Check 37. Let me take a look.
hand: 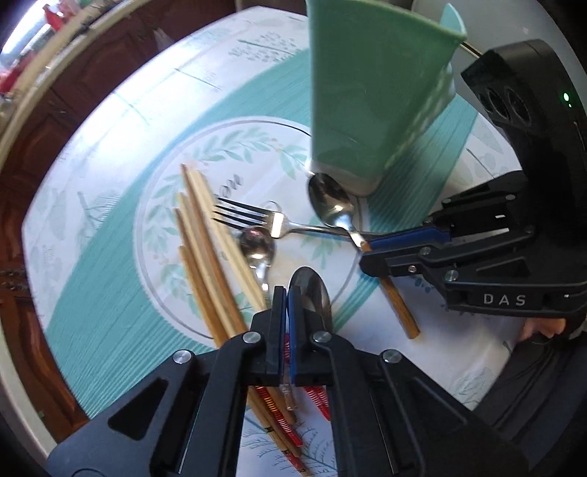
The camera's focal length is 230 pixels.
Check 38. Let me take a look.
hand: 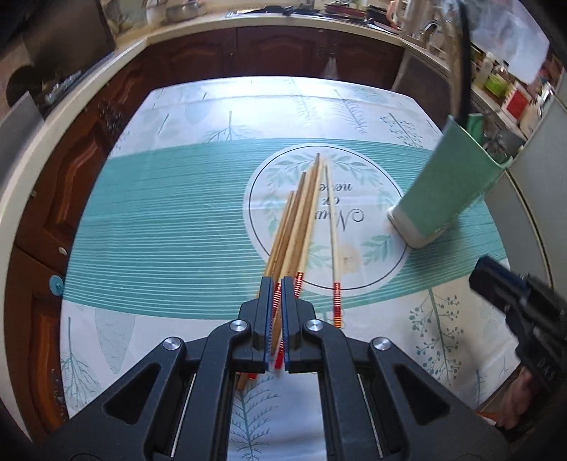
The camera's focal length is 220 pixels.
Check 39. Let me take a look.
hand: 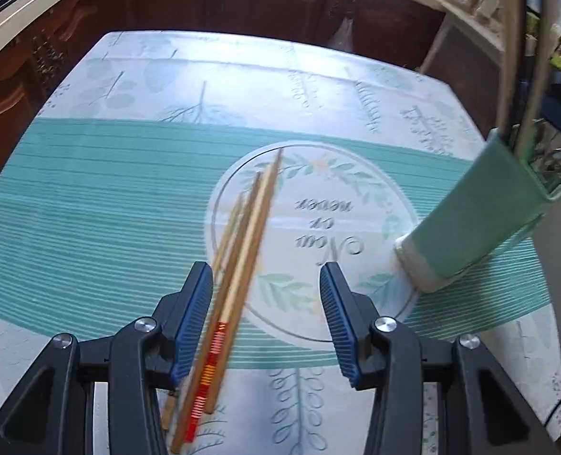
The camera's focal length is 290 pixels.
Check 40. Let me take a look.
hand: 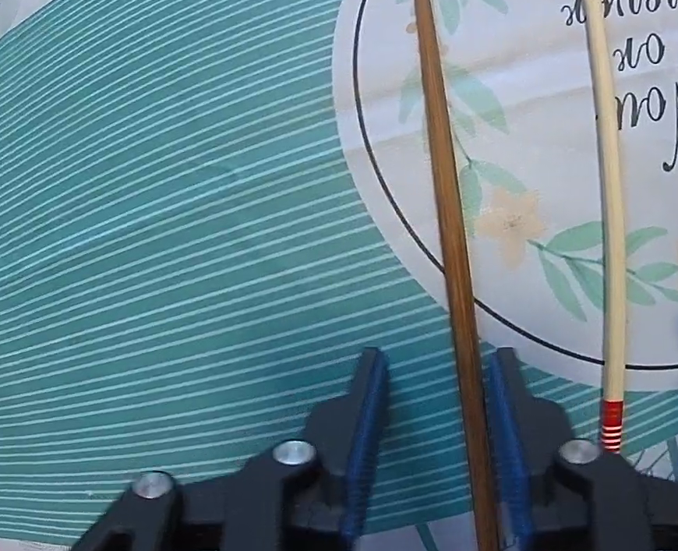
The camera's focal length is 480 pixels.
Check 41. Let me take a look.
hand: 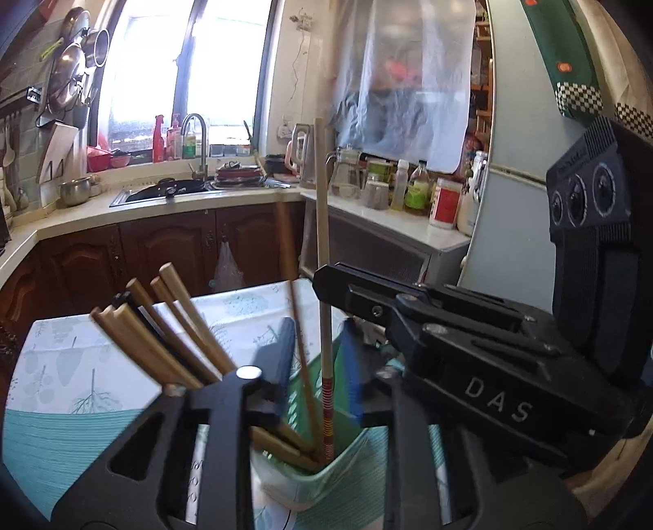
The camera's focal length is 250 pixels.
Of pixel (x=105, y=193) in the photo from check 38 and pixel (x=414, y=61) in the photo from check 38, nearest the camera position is pixel (x=105, y=193) in the photo from check 38.
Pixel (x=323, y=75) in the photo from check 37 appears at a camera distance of eight centimetres.
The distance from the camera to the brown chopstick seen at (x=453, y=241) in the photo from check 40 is eleven centimetres.
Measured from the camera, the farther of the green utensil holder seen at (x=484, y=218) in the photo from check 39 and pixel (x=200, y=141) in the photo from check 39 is pixel (x=200, y=141) in the photo from check 39.
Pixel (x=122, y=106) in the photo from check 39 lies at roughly twenty-eight centimetres from the camera.
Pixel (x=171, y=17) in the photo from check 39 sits sixty-six centimetres from the camera.
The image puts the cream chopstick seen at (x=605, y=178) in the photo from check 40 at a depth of ten centimetres.
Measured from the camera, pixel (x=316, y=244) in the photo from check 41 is ninety-seven centimetres away.
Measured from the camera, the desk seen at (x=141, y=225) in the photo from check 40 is thirteen centimetres away.
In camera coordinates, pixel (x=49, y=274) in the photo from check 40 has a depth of fourteen centimetres.
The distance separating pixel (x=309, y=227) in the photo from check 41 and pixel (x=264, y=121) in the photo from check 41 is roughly eighty-four centimetres.
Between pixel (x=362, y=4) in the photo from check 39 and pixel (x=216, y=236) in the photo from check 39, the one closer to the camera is pixel (x=216, y=236) in the photo from check 39.
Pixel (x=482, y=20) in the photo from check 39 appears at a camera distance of sixty-one centimetres.
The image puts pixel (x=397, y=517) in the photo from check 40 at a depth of eleven centimetres.
